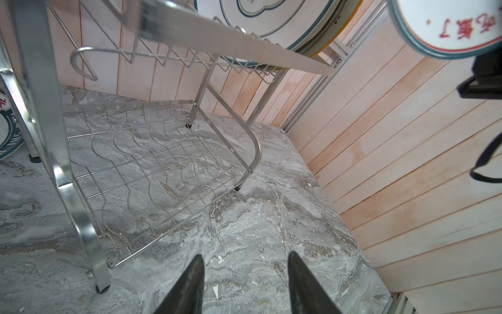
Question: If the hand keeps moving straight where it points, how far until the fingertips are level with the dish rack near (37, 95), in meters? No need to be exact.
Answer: 0.04

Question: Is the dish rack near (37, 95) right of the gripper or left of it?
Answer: left

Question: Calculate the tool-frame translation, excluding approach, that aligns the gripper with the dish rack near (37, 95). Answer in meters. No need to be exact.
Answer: left 0.12 / up 0.07

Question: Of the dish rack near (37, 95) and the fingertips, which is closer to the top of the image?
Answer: the dish rack near (37, 95)

